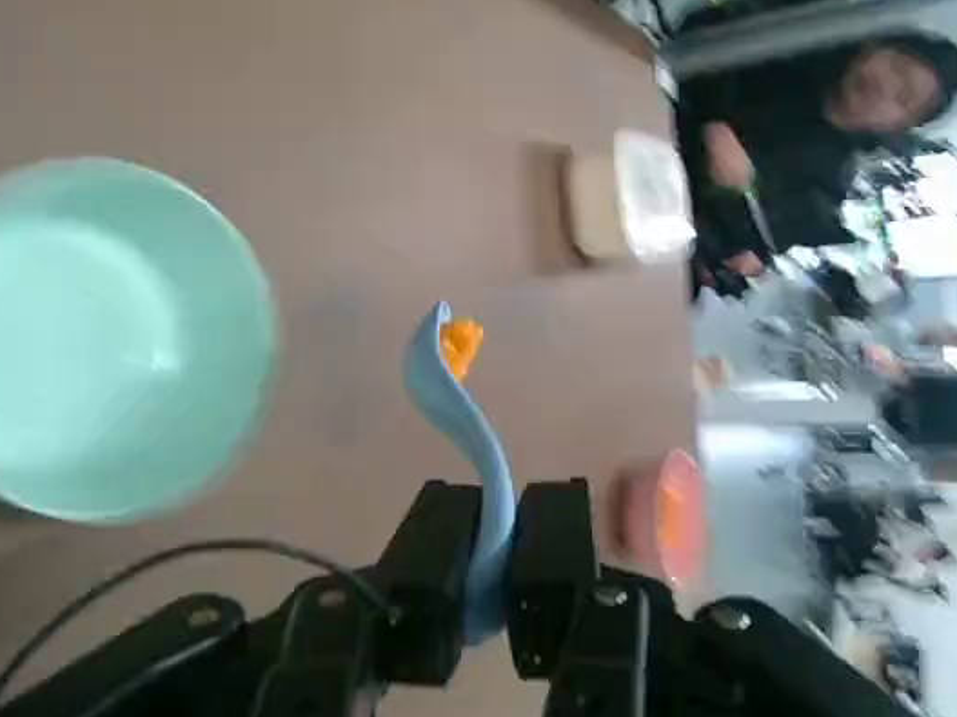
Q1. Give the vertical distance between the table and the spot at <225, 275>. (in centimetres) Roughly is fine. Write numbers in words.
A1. four centimetres

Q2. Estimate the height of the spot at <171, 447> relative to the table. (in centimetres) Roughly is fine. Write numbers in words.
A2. three centimetres

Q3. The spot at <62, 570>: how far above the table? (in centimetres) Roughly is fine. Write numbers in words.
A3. zero centimetres

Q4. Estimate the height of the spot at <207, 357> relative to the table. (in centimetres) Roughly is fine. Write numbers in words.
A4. two centimetres

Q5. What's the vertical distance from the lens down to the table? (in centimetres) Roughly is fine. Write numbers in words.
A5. twenty-nine centimetres

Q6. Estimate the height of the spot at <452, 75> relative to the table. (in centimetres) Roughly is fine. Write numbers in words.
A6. zero centimetres

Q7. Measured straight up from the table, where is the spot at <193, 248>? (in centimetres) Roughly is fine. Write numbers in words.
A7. three centimetres

